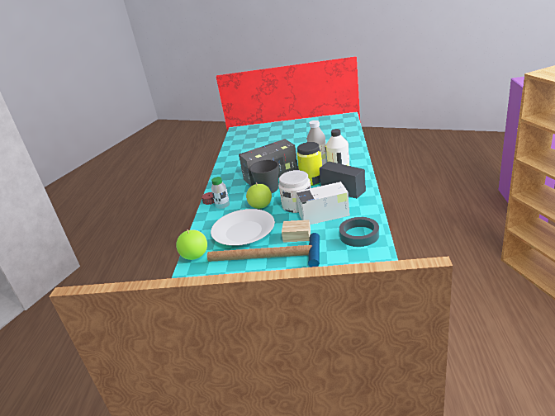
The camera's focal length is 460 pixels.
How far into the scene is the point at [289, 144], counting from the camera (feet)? 4.9
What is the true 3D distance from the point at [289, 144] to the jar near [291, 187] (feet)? 0.9
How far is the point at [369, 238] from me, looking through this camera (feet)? 3.7
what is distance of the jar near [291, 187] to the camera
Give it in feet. 4.2
